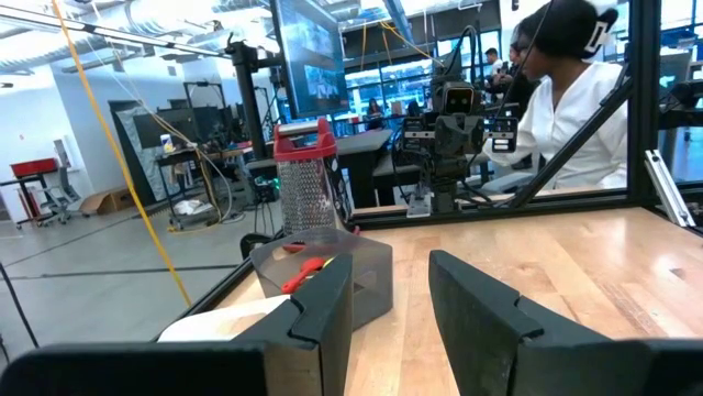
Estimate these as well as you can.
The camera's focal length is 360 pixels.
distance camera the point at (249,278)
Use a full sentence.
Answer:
The point at (249,278) appears at a camera distance of 25 in.
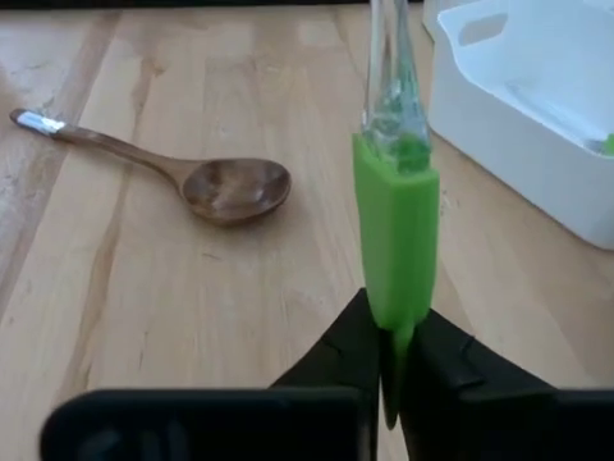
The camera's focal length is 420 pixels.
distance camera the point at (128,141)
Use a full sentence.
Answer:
The point at (128,141) appears at a camera distance of 12 in.
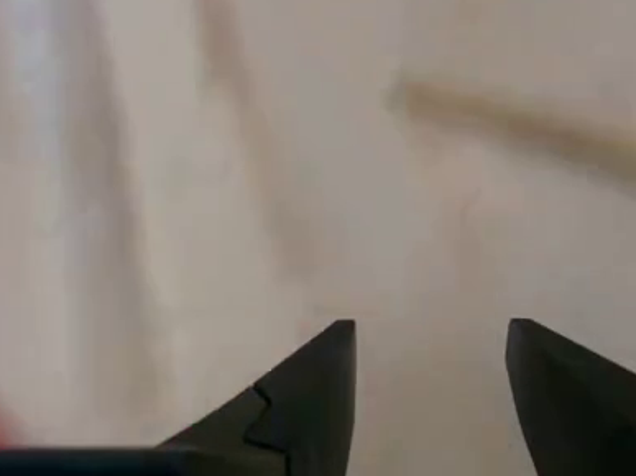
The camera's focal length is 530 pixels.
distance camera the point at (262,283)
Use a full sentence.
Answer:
The point at (262,283) appears at a camera distance of 6 in.
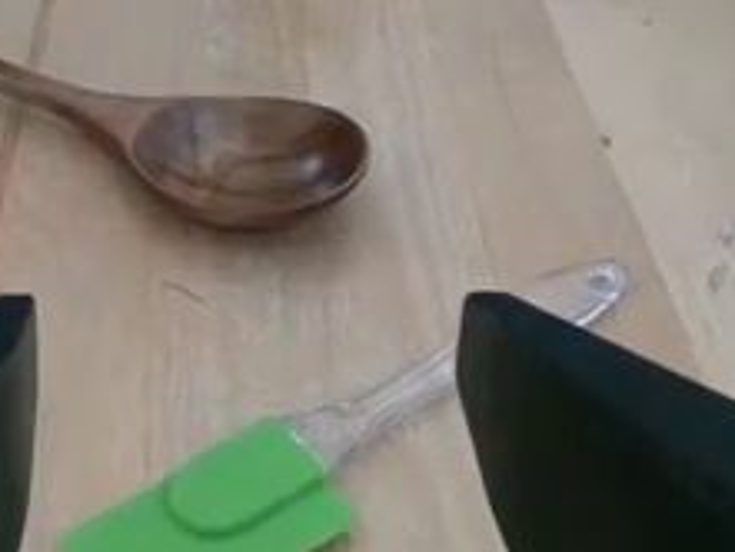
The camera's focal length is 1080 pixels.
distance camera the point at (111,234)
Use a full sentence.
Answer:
The point at (111,234) appears at a camera distance of 12 in.
